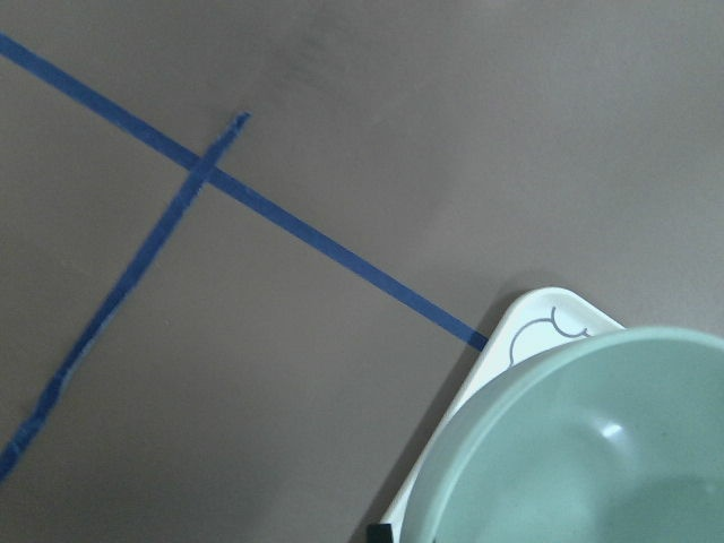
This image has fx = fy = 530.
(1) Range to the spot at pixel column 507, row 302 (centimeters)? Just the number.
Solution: 34.7
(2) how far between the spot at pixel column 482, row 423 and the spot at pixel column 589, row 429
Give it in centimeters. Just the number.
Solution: 6.0
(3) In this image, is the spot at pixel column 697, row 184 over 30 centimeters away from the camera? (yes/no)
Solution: yes
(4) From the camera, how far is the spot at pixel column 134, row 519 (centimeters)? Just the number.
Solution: 30.1
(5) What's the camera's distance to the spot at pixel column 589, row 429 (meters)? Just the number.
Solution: 0.198
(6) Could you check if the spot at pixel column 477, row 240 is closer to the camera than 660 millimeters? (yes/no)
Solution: yes
